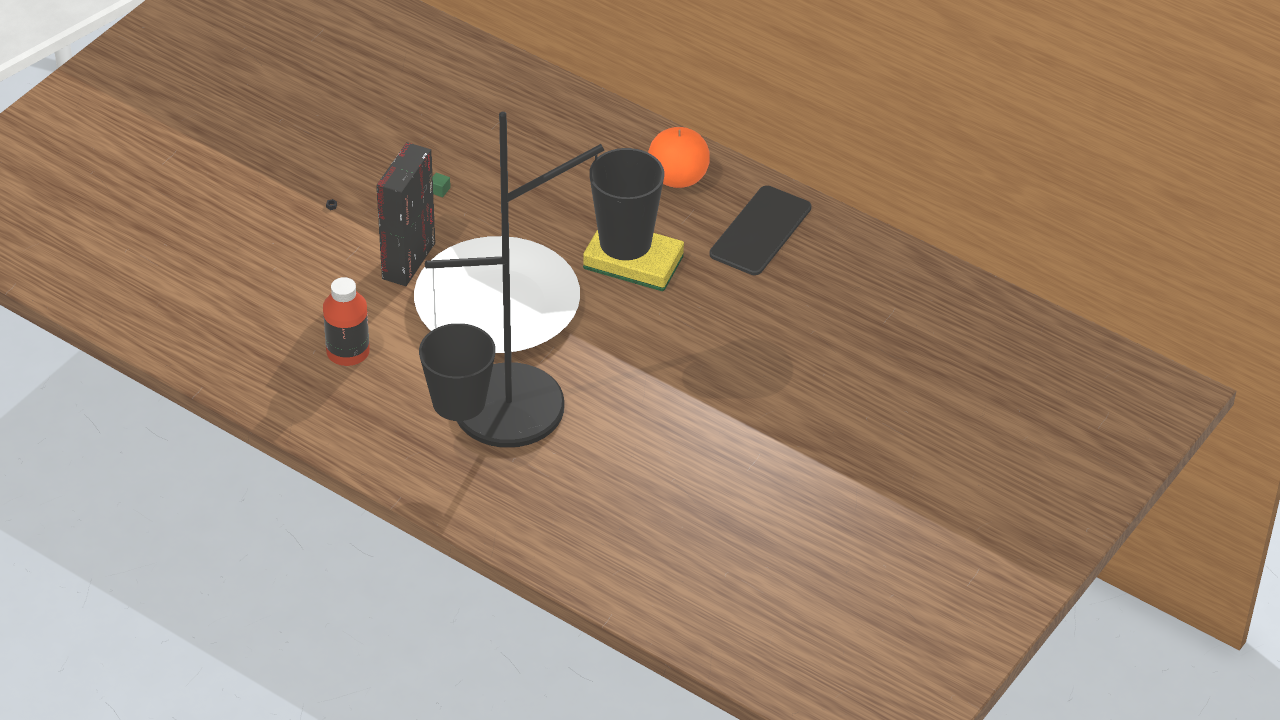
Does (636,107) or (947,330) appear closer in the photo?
(947,330)

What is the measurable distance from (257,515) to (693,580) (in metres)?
1.197

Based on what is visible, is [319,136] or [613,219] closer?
[613,219]

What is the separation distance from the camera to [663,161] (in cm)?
417.2

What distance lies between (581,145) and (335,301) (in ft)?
1.647

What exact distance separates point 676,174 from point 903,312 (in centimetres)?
35.4

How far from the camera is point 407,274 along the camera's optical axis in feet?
13.369

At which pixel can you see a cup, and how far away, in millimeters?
(457, 369), 3837 millimeters

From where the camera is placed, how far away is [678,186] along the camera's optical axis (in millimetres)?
4196

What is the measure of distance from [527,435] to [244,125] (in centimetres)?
69.0

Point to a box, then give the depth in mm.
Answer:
(406, 213), 4006 mm

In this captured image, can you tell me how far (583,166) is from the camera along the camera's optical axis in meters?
4.246

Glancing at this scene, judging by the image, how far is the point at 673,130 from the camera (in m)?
4.190

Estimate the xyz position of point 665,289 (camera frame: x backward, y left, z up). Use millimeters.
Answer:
(-4088, -32, 89)

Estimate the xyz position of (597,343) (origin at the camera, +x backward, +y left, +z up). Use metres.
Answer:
(-4.020, 0.053, 0.021)

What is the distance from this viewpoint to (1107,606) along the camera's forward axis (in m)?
4.675

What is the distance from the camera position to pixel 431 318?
402.4 cm

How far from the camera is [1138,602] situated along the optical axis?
468.1 centimetres
